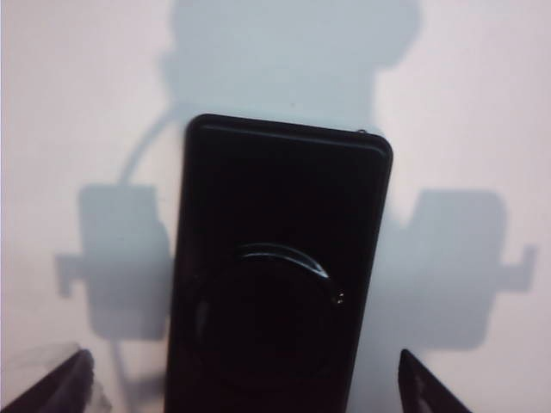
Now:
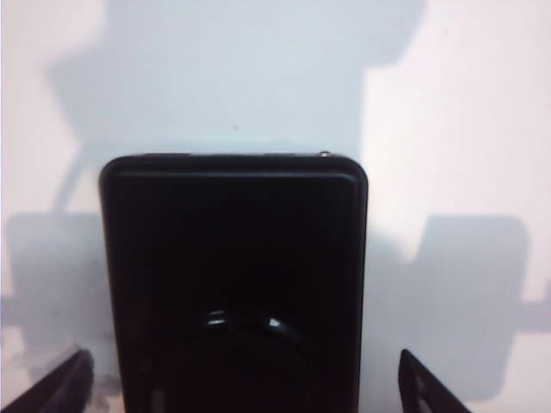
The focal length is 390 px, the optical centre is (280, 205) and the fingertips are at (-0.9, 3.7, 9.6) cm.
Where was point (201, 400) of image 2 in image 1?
[235, 315]
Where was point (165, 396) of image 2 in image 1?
[209, 306]
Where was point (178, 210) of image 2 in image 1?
[245, 161]
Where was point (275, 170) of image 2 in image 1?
[324, 139]
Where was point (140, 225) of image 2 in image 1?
[213, 170]
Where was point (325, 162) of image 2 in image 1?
[362, 136]
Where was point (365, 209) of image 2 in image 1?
[387, 178]
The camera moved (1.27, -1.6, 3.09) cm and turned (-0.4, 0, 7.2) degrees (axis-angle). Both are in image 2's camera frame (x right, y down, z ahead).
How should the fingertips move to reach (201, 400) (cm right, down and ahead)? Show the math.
In image 1: (235, 315)
Lens distortion: small
Without the rotation = (235, 315) rotated by (0.4, 0, -7.2) degrees = (249, 317)
Parallax in y = 317 − 400 = -83 px
Pixels from centre = 317 − 205 = 112 px
Depth = (focal length × move down − pixels from centre × move ahead) ÷ parallax = (390 × (-1.6) − 112 × 3.09) ÷ (-83) = (-624 − 346.08) ÷ (-83) = -970.08 ÷ (-83) = 11.7 cm
Right of the camera = (x − centre x) × depth ÷ focal length = (201 − 280) × 11.7 ÷ 390 = -2.4 cm
Down from the camera = (y − centre y) × depth ÷ focal length = (400 − 205) × 11.7 ÷ 390 = 5.8 cm
Offset = (right, down, depth) − fingertips = (-2.4, 5.8, 11.7) − (-0.9, 3.7, 9.6) = (-1.5, 2.1, 2.1) cm
Would closing now pinch that exact spot? no
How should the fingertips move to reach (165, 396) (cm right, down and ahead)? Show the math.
In image 1: (209, 306)
Lens distortion: small
Without the rotation = (209, 306) rotated by (0.4, 0, -7.2) degrees = (222, 311)
Parallax in y = 311 − 396 = -85 px
Pixels from centre = 311 − 205 = 106 px
Depth = (focal length × move down − pixels from centre × move ahead) ÷ parallax = (390 × (-1.6) − 106 × 3.09) ÷ (-85) = (-624 − 327.54) ÷ (-85) = -951.54 ÷ (-85) = 11.2 cm
Right of the camera = (x − centre x) × depth ÷ focal length = (165 − 280) × 11.2 ÷ 390 = -3.3 cm
Down from the camera = (y − centre y) × depth ÷ focal length = (396 − 205) × 11.2 ÷ 390 = 5.5 cm
Offset = (right, down, depth) − fingertips = (-3.3, 5.5, 11.2) − (-0.9, 3.7, 9.6) = (-2.4, 1.8, 1.6) cm
Would closing now pinch that exact spot? no
